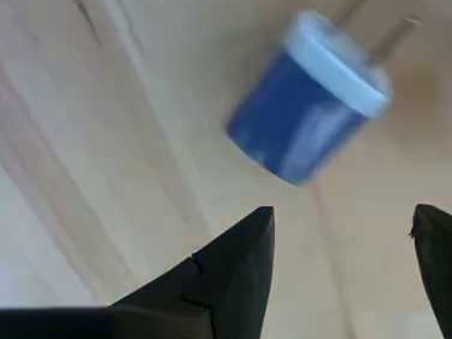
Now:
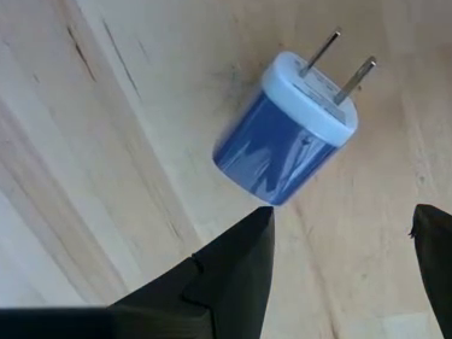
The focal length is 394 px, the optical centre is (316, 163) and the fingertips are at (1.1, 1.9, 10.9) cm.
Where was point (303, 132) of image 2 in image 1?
[328, 97]
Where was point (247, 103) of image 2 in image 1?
[266, 63]
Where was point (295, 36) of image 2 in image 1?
[321, 0]
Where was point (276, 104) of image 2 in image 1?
[298, 63]
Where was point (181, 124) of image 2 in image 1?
[193, 95]
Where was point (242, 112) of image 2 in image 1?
[260, 73]
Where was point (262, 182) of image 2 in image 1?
[280, 156]
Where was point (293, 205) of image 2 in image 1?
[312, 190]
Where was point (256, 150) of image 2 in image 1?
[275, 117]
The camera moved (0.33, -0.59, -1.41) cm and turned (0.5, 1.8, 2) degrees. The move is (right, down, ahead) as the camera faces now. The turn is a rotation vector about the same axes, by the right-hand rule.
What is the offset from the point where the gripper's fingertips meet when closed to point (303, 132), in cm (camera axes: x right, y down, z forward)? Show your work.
Match in image 1: (328, 97)
Lens distortion: small
With the camera's turn undone = (328, 97) rotated by (-0.5, -1.8, -2) degrees = (313, 100)
Shift in y = 100 - 132 = -32 px
Pixels from centre = 100 - 163 = -63 px
Depth = (focal length × move down - pixels from centre × move ahead) / shift = (394 × (-0.59) - (-63) × (-1.41)) / (-32) = (-232.46 - 88.83) / (-32) = -321.29 / (-32) = 10.0 cm
Right of the camera = (x - centre x) × depth / focal length = (303 - 316) × 10.0 / 394 = -0.3 cm
Down from the camera = (y - centre y) × depth / focal length = (132 - 163) × 10.0 / 394 = -0.8 cm
Offset = (right, down, depth) - fingertips = (-0.3, -0.8, 10.0) - (1.1, 1.9, 10.9) = (-1.4, -2.7, -0.9) cm
Between the fingers? no
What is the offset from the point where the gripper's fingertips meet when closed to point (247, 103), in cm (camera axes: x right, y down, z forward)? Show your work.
Match in image 1: (266, 63)
Lens distortion: small
With the camera's turn undone = (266, 63) rotated by (-0.5, -1.8, -2) degrees = (250, 68)
Shift in y = 68 - 103 = -35 px
Pixels from centre = 68 - 163 = -95 px
Depth = (focal length × move down - pixels from centre × move ahead) / shift = (394 × (-0.59) - (-95) × (-1.41)) / (-35) = (-232.46 - 133.95) / (-35) = -366.41 / (-35) = 10.5 cm
Right of the camera = (x - centre x) × depth / focal length = (247 - 316) × 10.5 / 394 = -1.8 cm
Down from the camera = (y - centre y) × depth / focal length = (103 - 163) × 10.5 / 394 = -1.6 cm
Offset = (right, down, depth) - fingertips = (-1.8, -1.6, 10.5) - (1.1, 1.9, 10.9) = (-2.9, -3.5, -0.4) cm
Between the fingers? no
